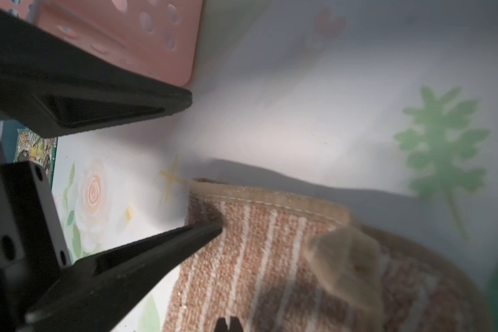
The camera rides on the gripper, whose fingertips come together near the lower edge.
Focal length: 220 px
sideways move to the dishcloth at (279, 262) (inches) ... right: 1.0
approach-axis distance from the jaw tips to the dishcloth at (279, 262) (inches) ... 0.6
